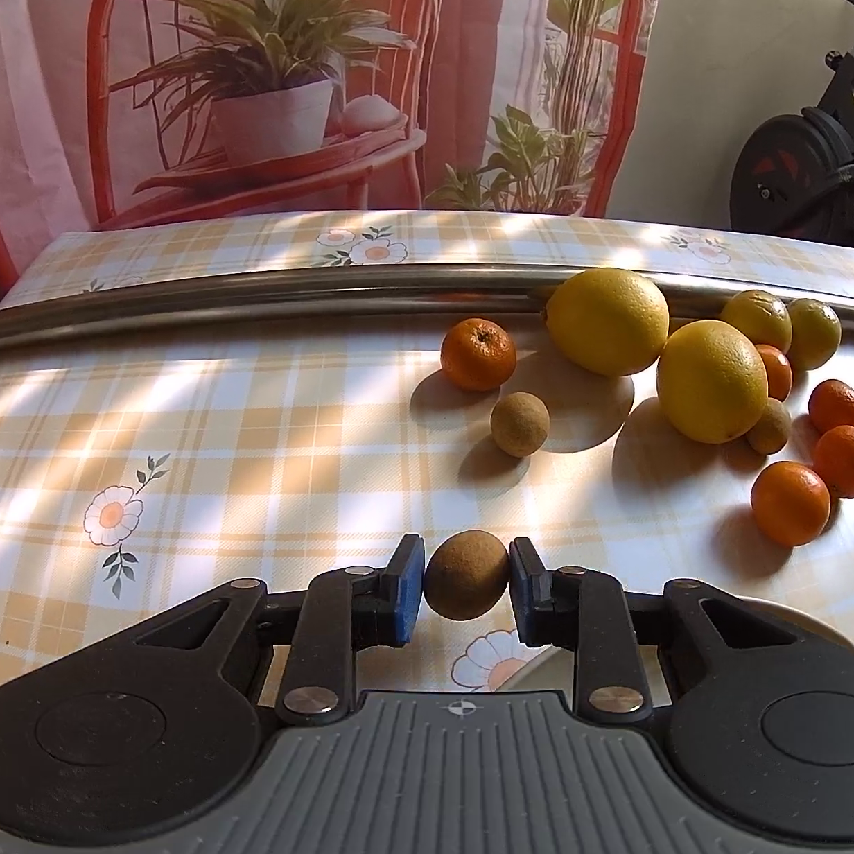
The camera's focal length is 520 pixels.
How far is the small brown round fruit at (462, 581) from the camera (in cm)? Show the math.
Physical size ≈ 2.6 cm
Opposite edges: (443, 615), (491, 534)
Size in pixels = √((491 − 443)² + (615 − 534)²) = 94 px
Distance = focal length × physical size ÷ size in pixels = 520 × 2.6 ÷ 94 = 14.4 cm
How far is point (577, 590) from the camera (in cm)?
10.1
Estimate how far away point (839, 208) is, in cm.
83.1
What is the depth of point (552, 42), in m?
0.61
